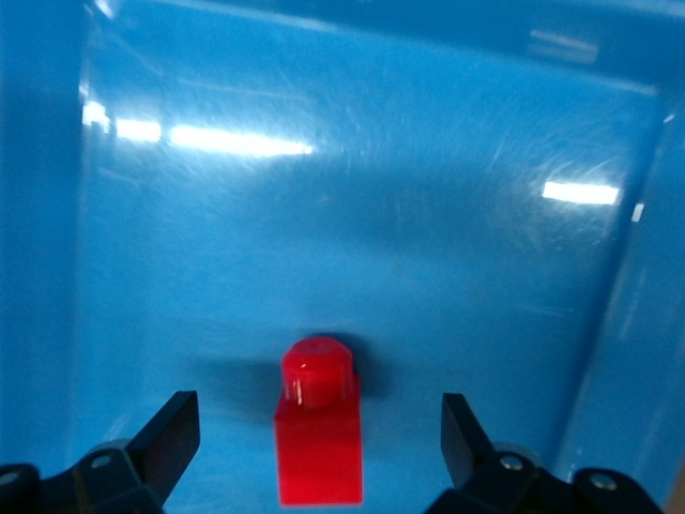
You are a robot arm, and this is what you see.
### As seen in the photo, which lies farther from the camera: point [169, 290] or the red block seen at [318, 434]?
Point [169, 290].

### Would point [650, 368] be farther from the viewpoint than point [137, 457]? (Y/N)
Y.

### what is distance of point [473, 165] to the camera
In inches, please. Round it.
Around 6 inches.

### What's the distance to point [305, 454] from the camera position (inches)? Round it.
Around 6 inches.

### Find the distance between point [559, 295] and the camera. In inches, please. Round it.
Around 7 inches.

### how far away is point [611, 192] from the camera in this shot
In inches, please. Round it.
Around 6 inches.

